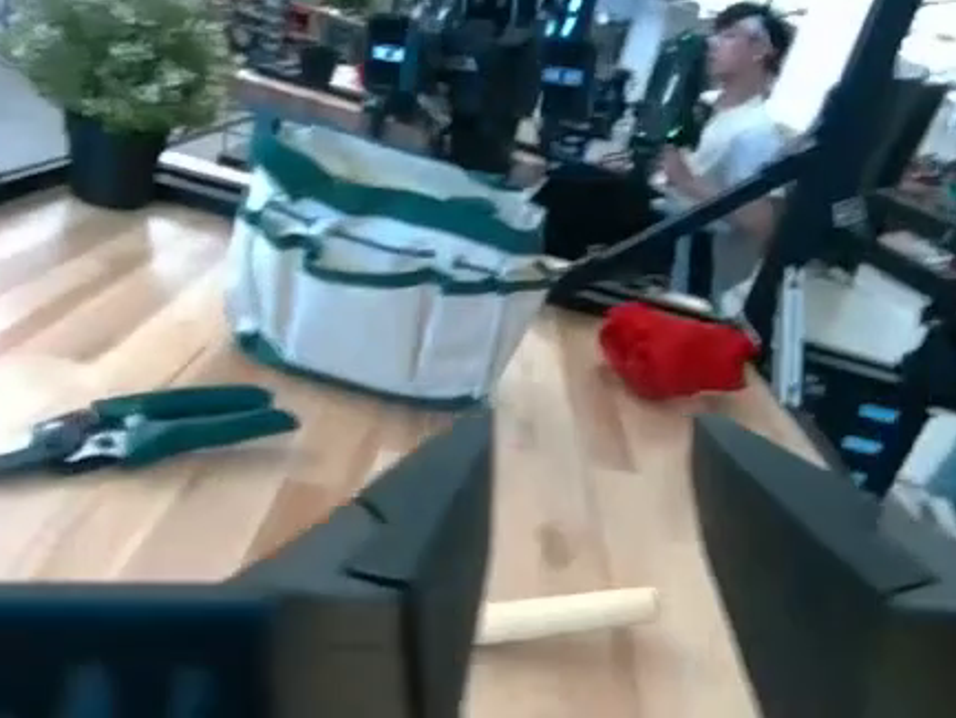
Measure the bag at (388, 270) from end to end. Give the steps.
True span ≈ 20.5 cm
Opposite edges: (234, 231), (538, 309)
Span in pixels = √((538 - 234)² + (309 - 231)²) = 314 px
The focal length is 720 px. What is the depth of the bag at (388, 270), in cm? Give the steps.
Depth = focal length · true span / span in pixels = 720 · 20.5 / 314 = 47.0 cm
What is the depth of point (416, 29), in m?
0.530
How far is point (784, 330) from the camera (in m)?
0.745
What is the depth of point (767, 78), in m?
2.236
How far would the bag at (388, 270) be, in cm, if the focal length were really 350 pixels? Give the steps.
Depth = focal length · true span / span in pixels = 350 · 20.5 / 314 = 22.9 cm
